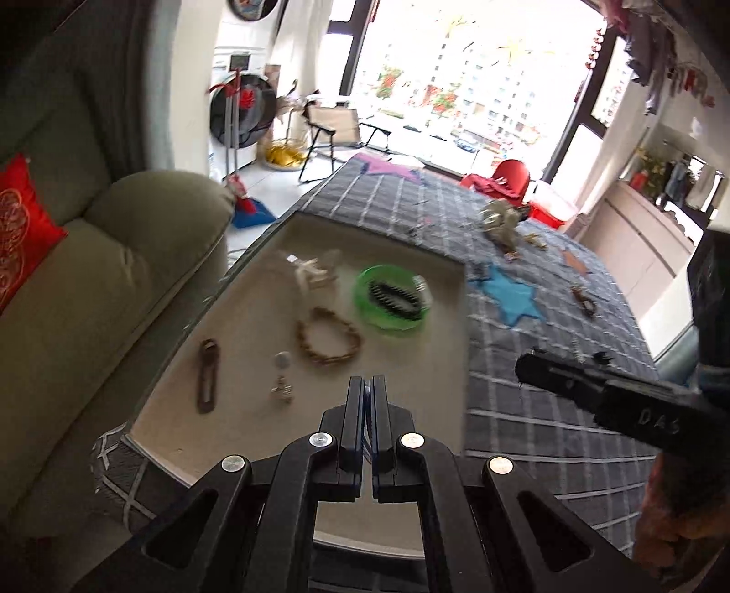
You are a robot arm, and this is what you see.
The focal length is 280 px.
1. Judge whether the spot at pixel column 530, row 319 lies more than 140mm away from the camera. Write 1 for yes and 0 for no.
1
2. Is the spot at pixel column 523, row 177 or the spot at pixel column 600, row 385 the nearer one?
spot at pixel column 600, row 385
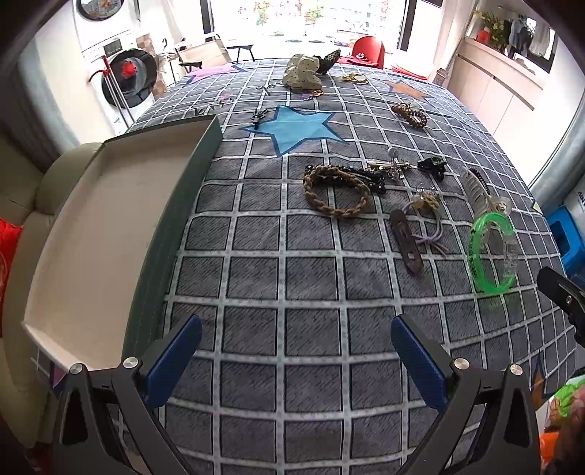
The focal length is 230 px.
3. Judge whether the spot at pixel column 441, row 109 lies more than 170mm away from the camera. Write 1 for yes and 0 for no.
1
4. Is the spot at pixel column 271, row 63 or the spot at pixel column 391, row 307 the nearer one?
spot at pixel column 391, row 307
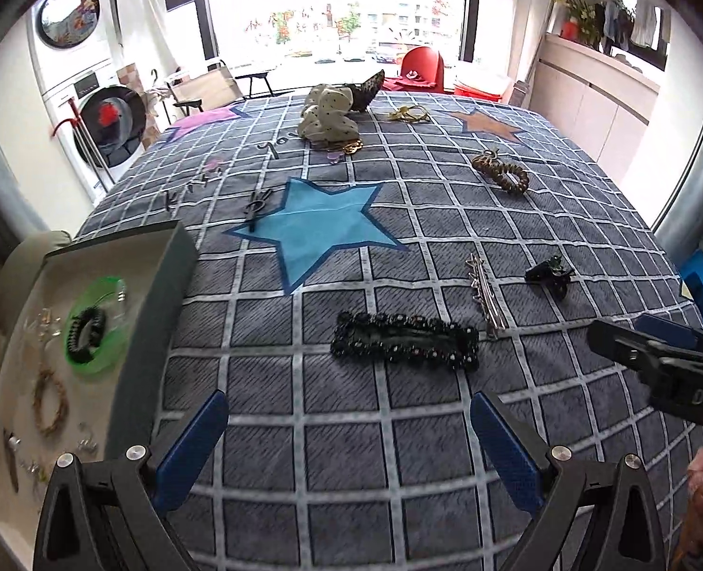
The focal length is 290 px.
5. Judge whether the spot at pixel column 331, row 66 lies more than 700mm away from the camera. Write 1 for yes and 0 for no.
1
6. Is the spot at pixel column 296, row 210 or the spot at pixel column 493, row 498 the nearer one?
spot at pixel column 493, row 498
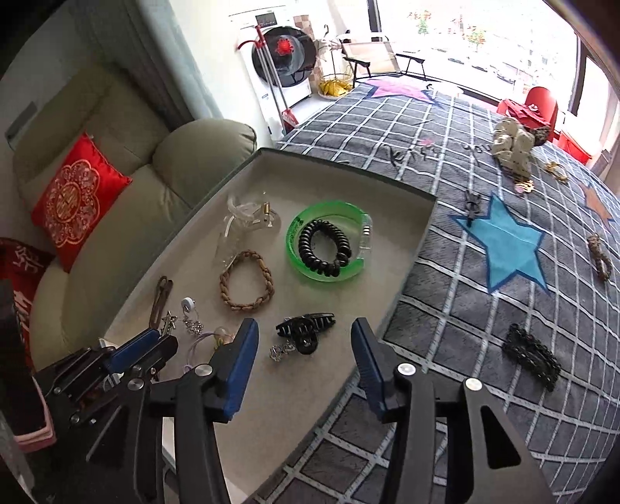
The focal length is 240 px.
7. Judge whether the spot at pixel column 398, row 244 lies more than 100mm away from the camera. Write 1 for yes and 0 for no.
1
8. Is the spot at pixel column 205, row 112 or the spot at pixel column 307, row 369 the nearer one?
spot at pixel column 307, row 369
